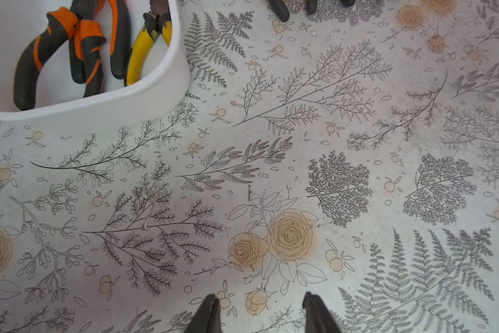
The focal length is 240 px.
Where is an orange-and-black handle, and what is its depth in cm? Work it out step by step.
Location: (63, 21)
Opposite edges: (14, 103), (68, 9)
Apparent size = √((68 - 14)² + (103 - 9)²) = 108 px
Actual size ≈ 9.1 cm
Depth = focal length · actual size / apparent size = 240 · 9.1 / 108 = 20.2 cm
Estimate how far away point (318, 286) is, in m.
0.194
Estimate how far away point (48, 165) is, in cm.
21.7
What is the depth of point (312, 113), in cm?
22.6
